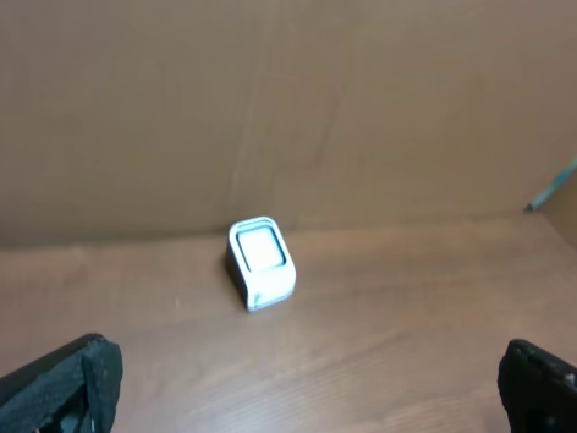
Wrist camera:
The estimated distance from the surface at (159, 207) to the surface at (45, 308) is 221 mm.
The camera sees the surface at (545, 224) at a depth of 1039 mm.
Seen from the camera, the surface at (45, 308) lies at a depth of 590 mm.
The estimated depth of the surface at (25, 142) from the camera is 534 mm.
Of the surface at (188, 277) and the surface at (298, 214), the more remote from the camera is the surface at (298, 214).
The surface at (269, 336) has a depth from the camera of 637 mm.
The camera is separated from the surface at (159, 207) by 675 mm.
